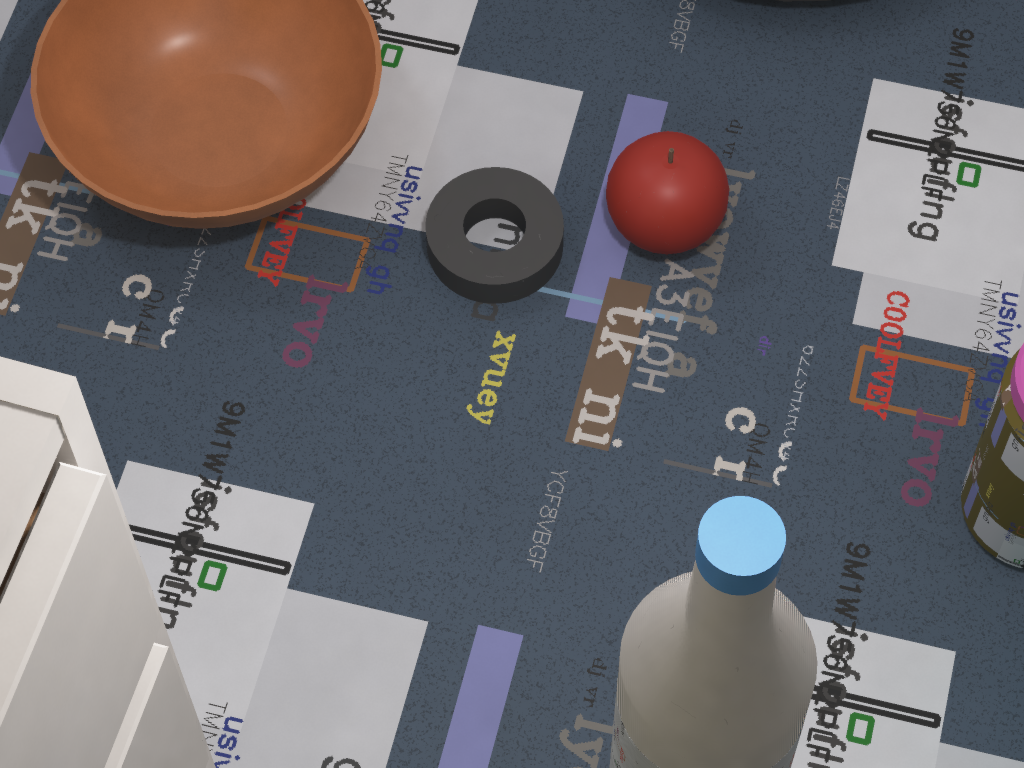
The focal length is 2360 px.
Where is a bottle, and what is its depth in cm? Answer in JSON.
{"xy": [717, 655], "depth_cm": 85.9}
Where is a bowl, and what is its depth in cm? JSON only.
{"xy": [205, 101], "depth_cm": 125.4}
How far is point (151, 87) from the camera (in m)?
1.256
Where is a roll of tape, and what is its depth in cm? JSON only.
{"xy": [501, 267], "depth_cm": 118.7}
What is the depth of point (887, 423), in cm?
116.5
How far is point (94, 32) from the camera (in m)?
1.239
